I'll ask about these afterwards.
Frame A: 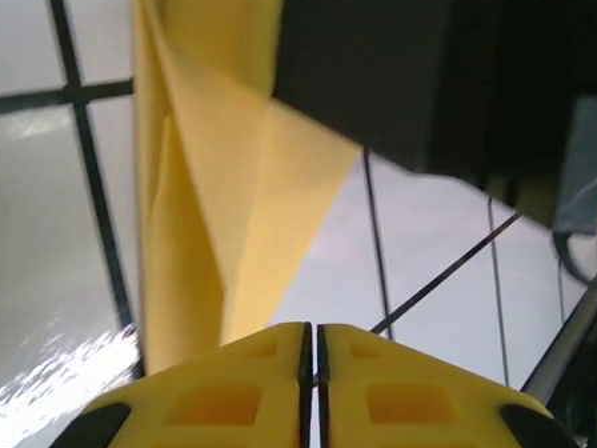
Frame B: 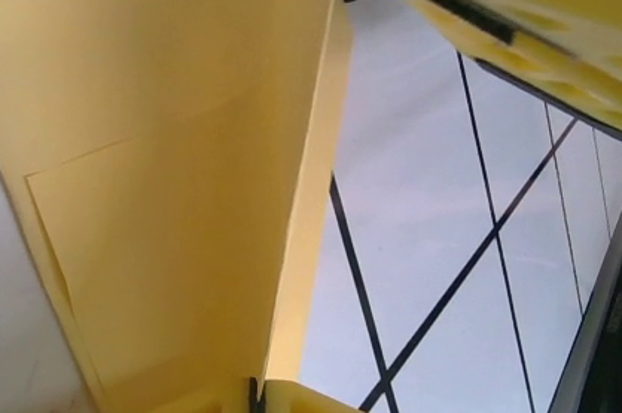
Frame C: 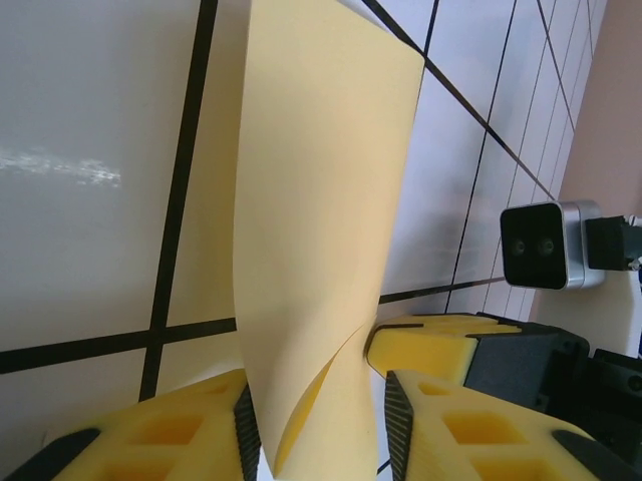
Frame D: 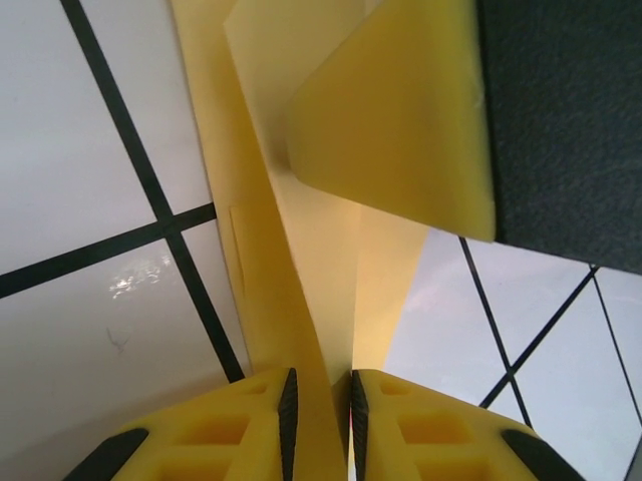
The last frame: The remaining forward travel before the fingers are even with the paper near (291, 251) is 19 millimeters.
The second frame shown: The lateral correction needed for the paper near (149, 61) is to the left.
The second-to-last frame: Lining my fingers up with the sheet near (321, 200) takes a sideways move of 1 millimeter left.
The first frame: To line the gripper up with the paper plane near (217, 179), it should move 26 millimeters left and 3 millimeters up.
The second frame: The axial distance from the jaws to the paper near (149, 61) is 35 millimeters.
